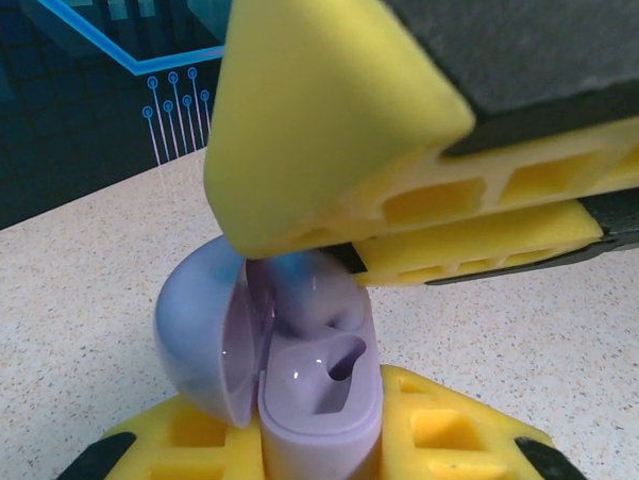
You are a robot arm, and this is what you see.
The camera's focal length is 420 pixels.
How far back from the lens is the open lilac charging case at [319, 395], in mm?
69 mm
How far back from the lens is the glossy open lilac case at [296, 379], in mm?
69 mm
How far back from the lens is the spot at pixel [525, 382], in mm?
338 mm
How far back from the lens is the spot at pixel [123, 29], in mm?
545 mm
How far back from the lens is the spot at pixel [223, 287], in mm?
64 mm
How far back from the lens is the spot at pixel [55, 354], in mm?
350 mm
